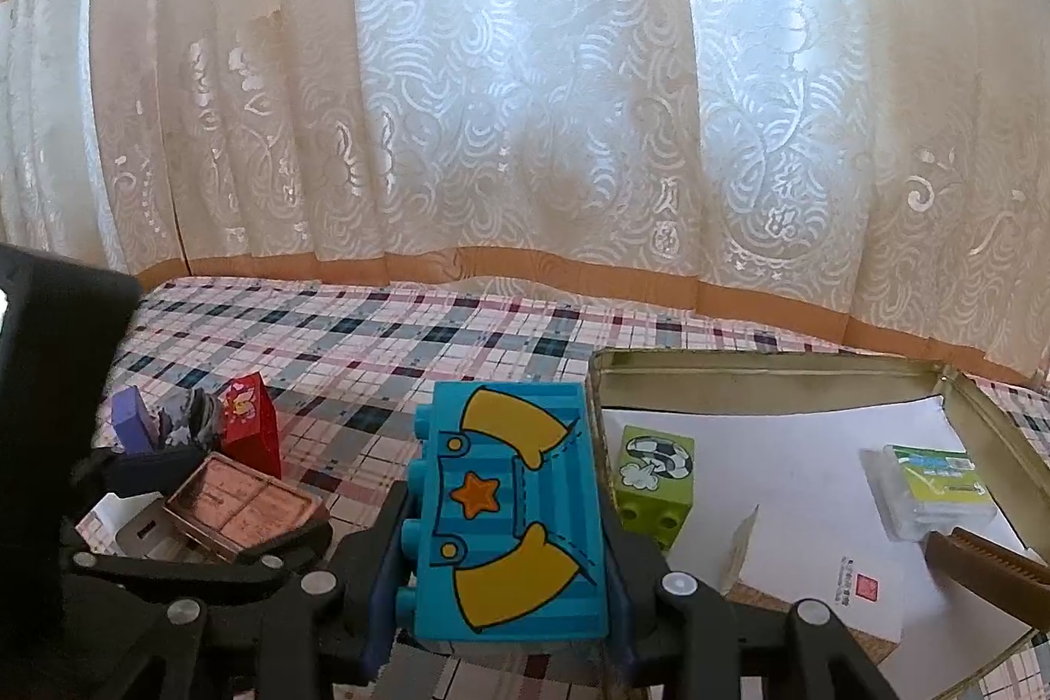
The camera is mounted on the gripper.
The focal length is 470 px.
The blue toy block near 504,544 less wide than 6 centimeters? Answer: yes
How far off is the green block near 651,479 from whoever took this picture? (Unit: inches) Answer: 6.6 inches
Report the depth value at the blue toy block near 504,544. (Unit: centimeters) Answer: 9.1 centimeters
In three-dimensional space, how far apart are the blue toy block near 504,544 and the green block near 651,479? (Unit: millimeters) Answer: 96 millimeters
